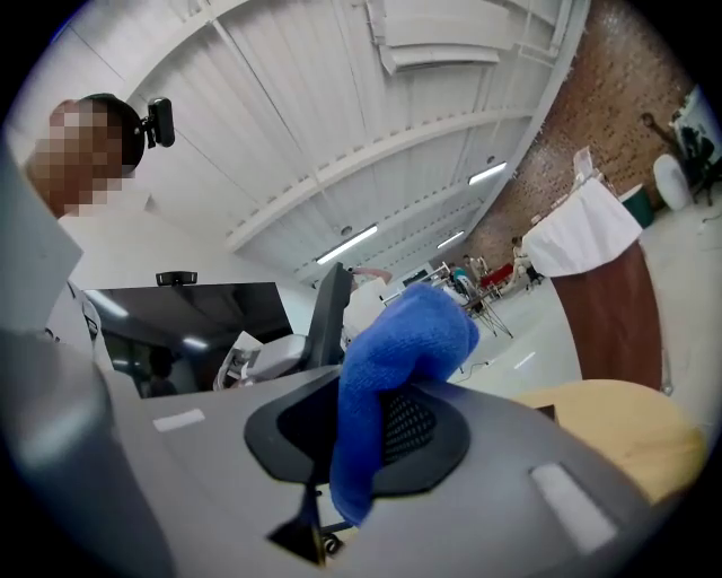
<question>In this photo, does the spot at pixel [393, 235] lie less than 200cm from the point the shot was taken from?</question>
<answer>Nope.</answer>
<question>How far does the spot at pixel [457, 147] lie from the point of view of this shot? Use centimeters.</question>
<answer>The spot at pixel [457, 147] sits about 226cm away.</answer>
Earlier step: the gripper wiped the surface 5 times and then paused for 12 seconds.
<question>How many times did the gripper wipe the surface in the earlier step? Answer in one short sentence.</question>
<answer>It wiped the surface 5 times.</answer>
<question>In terms of distance from the camera, by what margin does the spot at pixel [421, 255] exceed the spot at pixel [325, 175]? Use centimeters.</question>
<answer>Roughly 302cm farther from the camera.</answer>
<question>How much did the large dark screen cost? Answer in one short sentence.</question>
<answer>I can't tell its price from the photo.</answer>
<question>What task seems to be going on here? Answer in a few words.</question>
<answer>Handling a blue cloth</answer>
<question>I'm trying to tell which is farther from the camera, the cloth at [388, 367] or the spot at pixel [317, 229].</question>
<answer>The farther one is the spot at pixel [317, 229].</answer>
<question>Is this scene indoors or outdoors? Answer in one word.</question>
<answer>Indoors</answer>
